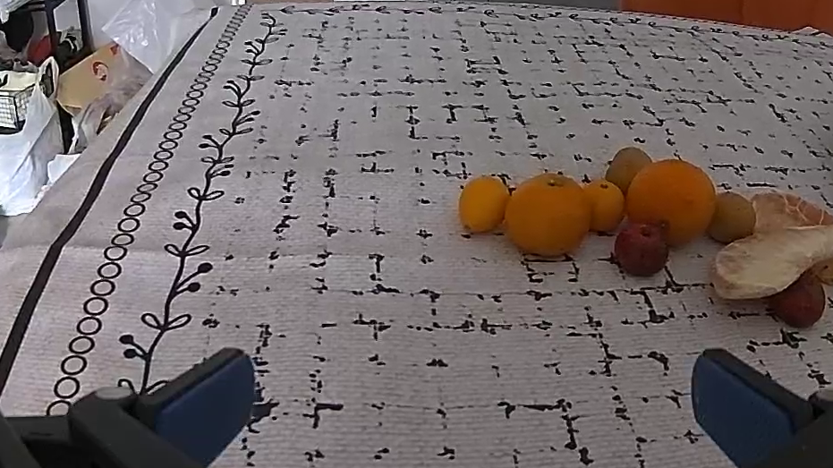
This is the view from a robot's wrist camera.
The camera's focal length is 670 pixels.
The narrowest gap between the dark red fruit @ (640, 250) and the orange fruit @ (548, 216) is 1.3 centimetres.
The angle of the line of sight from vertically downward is 52 deg.
